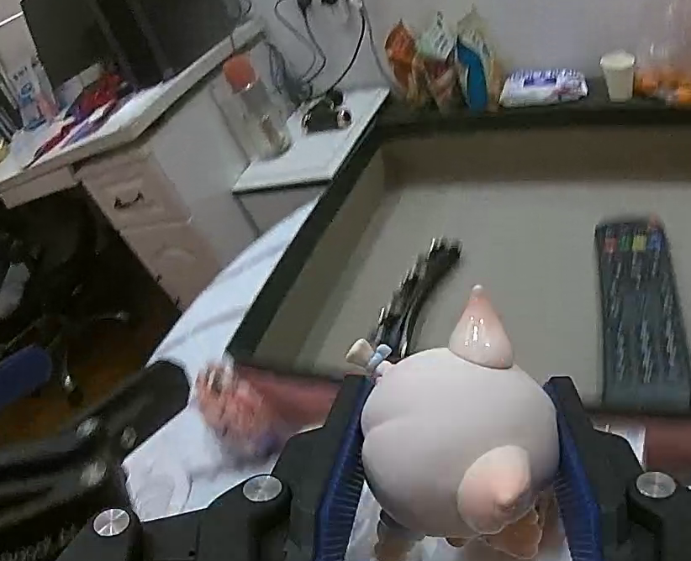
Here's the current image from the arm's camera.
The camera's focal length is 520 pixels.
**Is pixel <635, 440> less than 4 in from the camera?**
No

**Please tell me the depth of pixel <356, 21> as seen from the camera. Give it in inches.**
46.9 in

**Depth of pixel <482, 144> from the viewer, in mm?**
381 mm

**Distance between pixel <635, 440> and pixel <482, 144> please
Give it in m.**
0.270 m

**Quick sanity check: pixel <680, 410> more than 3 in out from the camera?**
Yes

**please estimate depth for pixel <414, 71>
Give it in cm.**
112.3 cm

